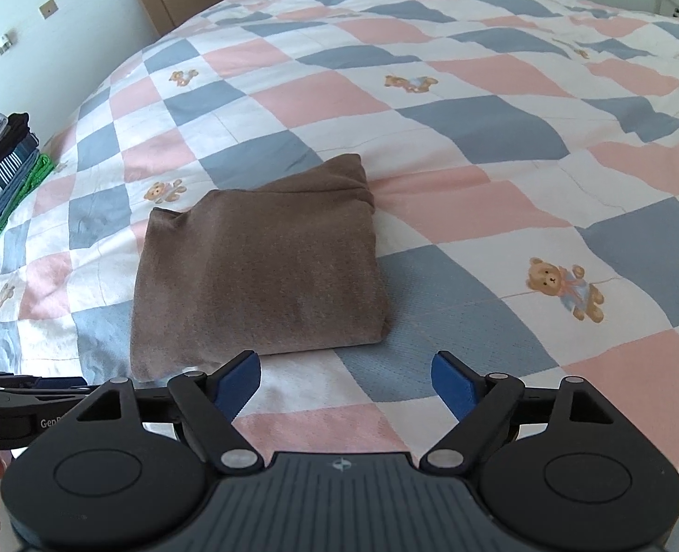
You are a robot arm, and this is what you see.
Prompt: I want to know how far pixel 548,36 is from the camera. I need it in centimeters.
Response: That's 44.4 centimeters.

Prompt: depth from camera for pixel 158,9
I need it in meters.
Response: Looks like 1.382 meters.

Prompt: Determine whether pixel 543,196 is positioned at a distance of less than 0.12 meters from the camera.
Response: No

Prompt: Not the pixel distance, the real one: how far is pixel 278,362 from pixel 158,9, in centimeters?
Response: Roughly 224.2 centimeters in a straight line.

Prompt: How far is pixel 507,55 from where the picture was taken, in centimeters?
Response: I'd estimate 41.7 centimeters.

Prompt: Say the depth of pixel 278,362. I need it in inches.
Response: 9.8 inches.

